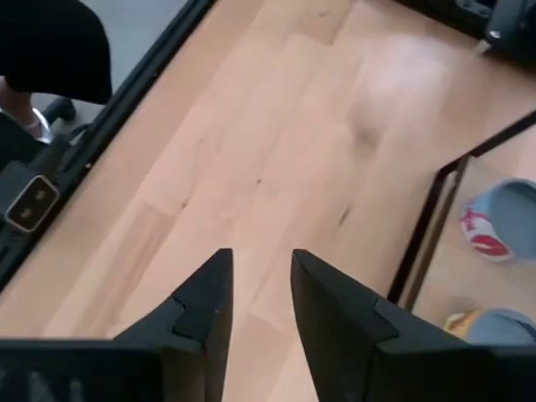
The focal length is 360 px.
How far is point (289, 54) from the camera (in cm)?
39.5
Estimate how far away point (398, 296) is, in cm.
31.0
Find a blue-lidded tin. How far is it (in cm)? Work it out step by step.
Pixel: (513, 219)
Edges: (497, 186), (534, 260)
Size in the image = sqrt((534 - 497)**2 + (260 - 186)**2) = 83 px
Actual size ~ 6.2 cm
Depth = focal length * actual size / size in the image = 360 * 6.2 / 83 = 26.9 cm
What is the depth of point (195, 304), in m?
0.065
